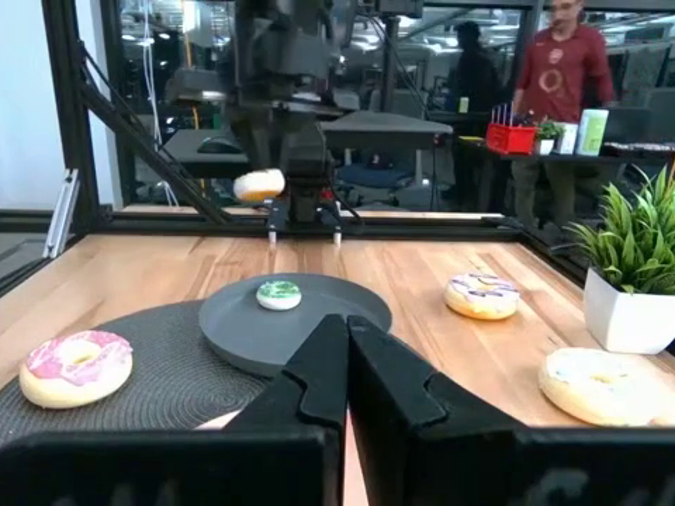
How far ahead of the fingertips, along the approach axis, is the pale white-iced donut at (x=481, y=295)?
A) 37 centimetres B) 17 centimetres
A)

Would a 46 centimetres advance of the TCP along its approach vector fall short of the pink-iced donut at (x=78, y=367)?
A) No B) Yes
A)

Does the pink-iced donut at (x=78, y=367) appear on the right-hand side relative to the gripper?
A) Yes B) No
B)

Tell me whether the pale white-iced donut at (x=481, y=295) sits left of the fingers.
A) No B) Yes
A)

What left-right shift would put the TCP in line with the grey plate at (x=256, y=336)?
A) left by 6 centimetres B) right by 6 centimetres
A)

